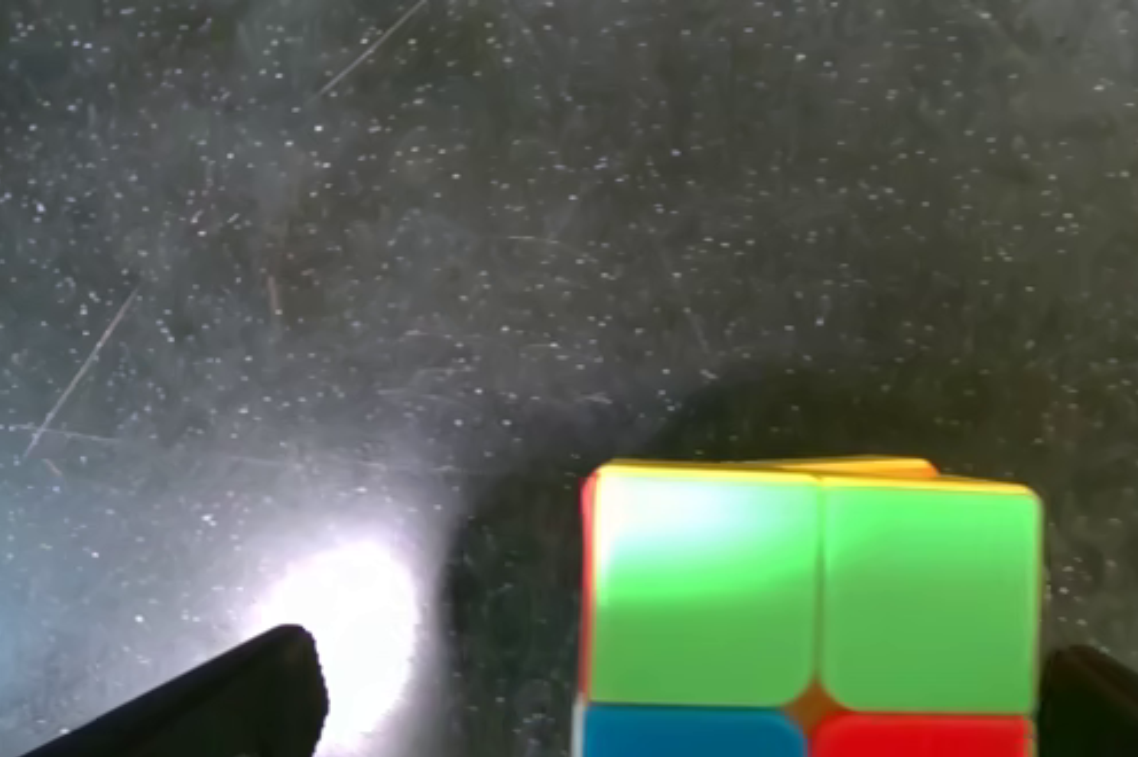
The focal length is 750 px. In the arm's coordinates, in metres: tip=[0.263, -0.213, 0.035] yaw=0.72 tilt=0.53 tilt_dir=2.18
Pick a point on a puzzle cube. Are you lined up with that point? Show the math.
Puzzle cube: at (811, 606)
Going straight down, the gripper lands at: (682, 650)
Offset right in the image ≈ 0.011 m
Offset up in the image ≈ 0.011 m
Image right, in the arm's axes = (cos(yaw), sin(yaw)) = (cos(0.72), sin(0.72)) = (0.752, 0.659)
Image up, in the arm's axes = (-sin(yaw), cos(yaw)) = (-0.659, 0.752)
Move = offset right * image right + offset up * image up = 0.011 * (0.752, 0.659) + 0.011 * (-0.659, 0.752) = (0.001, 0.016) m
New position = tip + move = (0.263, -0.213) + (0.001, 0.016) = (0.264, -0.197) m
Length of the move = sqrt(0.001^2 + 0.016^2) = 0.016 m
Lined up (within 0.02 m)? 0.016 < 0.02, so yes
